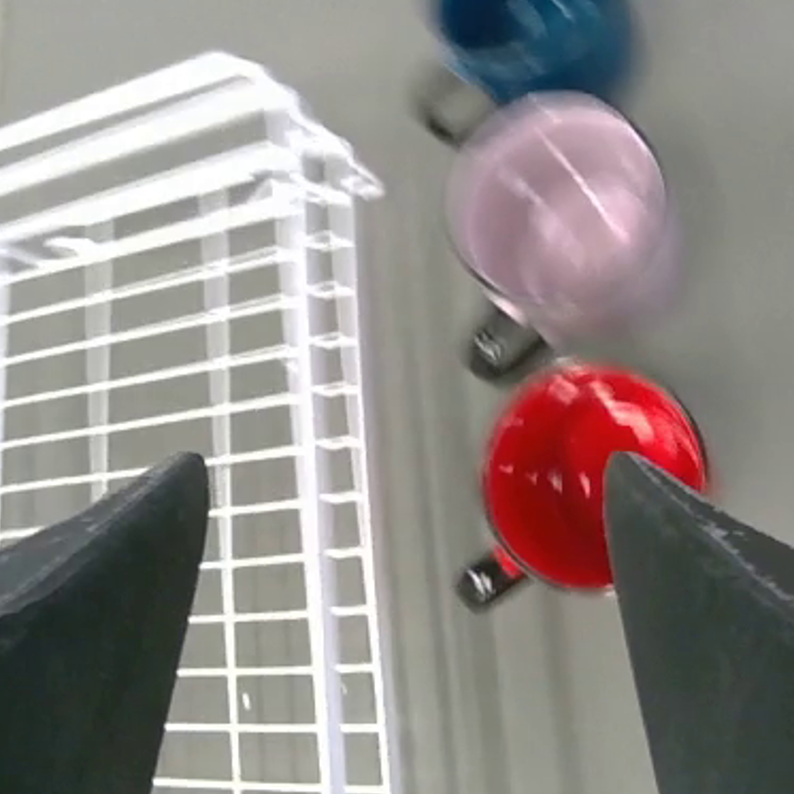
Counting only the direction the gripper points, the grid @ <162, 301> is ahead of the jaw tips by two hundred ninety millimetres.
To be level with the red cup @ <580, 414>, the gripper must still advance one hundred thirty-six millimetres.
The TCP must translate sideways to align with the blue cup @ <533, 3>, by sixty millimetres to the right.
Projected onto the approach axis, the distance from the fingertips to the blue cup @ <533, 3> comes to three hundred thirty-one millimetres.
